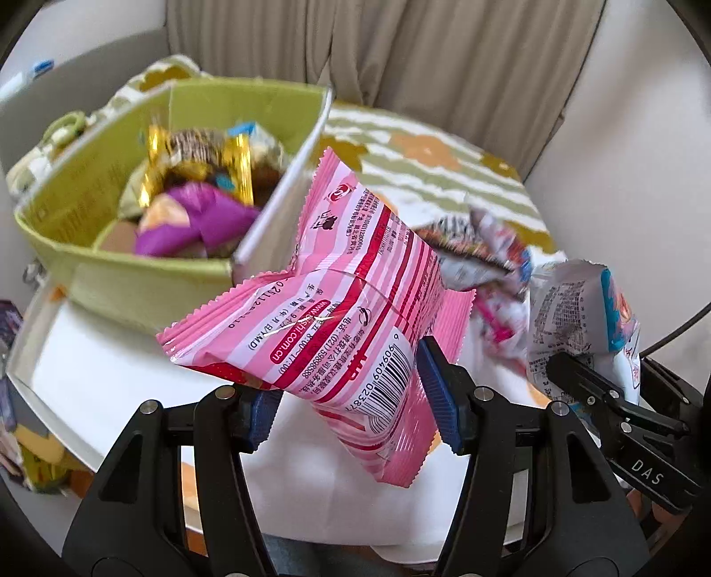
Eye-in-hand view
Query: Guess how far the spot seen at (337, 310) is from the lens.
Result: Maybe 0.074 meters.
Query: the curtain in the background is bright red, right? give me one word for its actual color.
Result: beige
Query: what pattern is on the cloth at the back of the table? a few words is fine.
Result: wavy stripes and flowers
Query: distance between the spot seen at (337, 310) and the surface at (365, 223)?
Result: approx 0.033 meters
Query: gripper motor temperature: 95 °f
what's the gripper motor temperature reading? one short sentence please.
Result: the gripper motor is reading 95 °f.
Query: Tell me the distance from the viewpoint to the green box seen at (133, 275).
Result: 0.113 meters, roughly.
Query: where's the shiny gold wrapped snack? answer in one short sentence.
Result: it's in the open box, next to a purple package.
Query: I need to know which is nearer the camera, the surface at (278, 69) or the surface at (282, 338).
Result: The surface at (282, 338) is in front.
